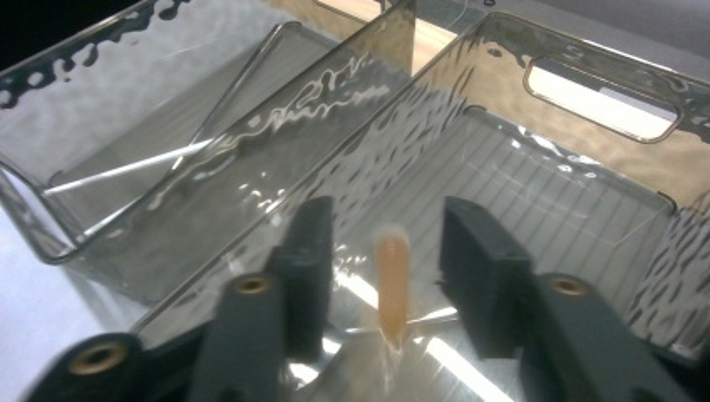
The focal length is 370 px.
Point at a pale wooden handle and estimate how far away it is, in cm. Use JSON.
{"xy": [391, 293], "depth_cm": 20.3}
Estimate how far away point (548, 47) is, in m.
0.21
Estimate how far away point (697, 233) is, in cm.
17.9
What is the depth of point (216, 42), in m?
0.32
